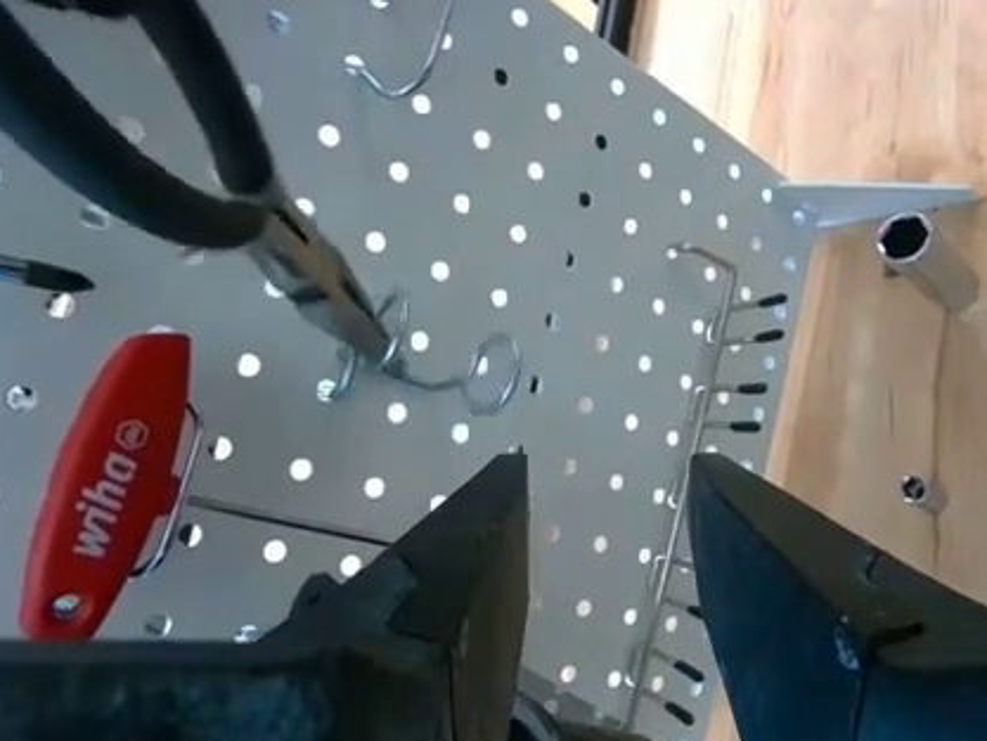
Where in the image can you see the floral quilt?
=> No floral quilt visible.
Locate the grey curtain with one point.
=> Not in the image.
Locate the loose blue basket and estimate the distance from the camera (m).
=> No loose blue basket in view.
